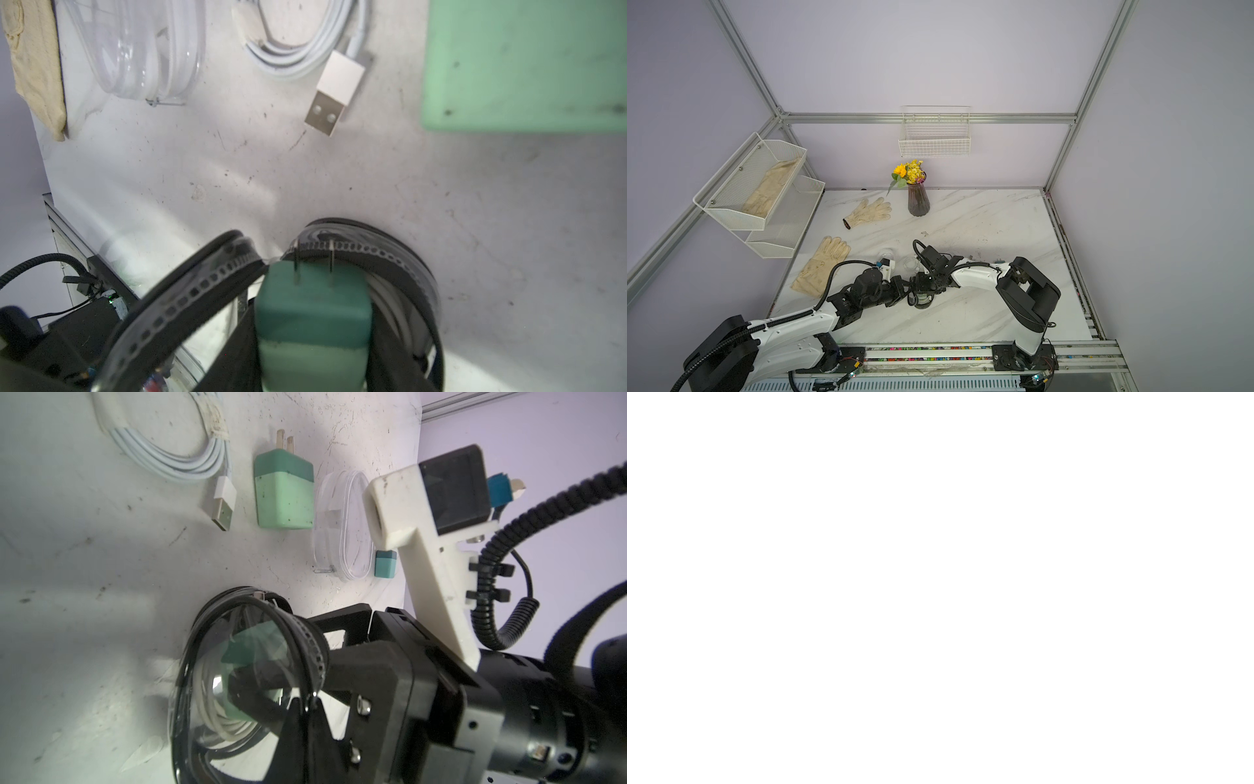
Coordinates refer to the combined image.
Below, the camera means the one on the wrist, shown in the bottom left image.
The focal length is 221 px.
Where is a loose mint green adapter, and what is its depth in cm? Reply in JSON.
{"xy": [284, 490], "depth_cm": 14.3}
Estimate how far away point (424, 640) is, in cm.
11.0
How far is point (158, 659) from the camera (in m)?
0.113
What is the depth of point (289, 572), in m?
0.195
